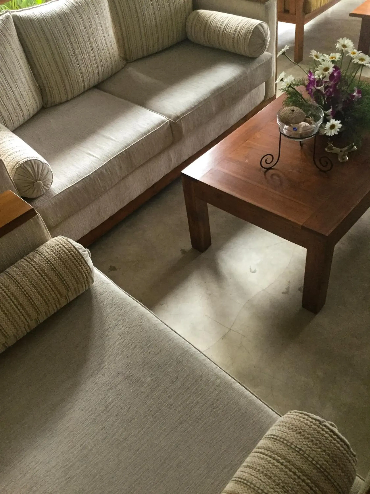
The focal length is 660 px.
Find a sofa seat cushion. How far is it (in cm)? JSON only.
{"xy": [188, 83], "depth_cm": 259.6}
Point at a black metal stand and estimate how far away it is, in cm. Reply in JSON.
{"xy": [319, 165], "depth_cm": 213.1}
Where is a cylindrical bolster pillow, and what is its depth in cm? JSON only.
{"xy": [228, 32], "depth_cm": 265.2}
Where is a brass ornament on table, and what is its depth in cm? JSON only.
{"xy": [341, 151], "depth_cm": 212.8}
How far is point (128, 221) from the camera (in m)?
2.565
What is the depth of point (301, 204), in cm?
202.5
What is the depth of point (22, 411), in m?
1.673
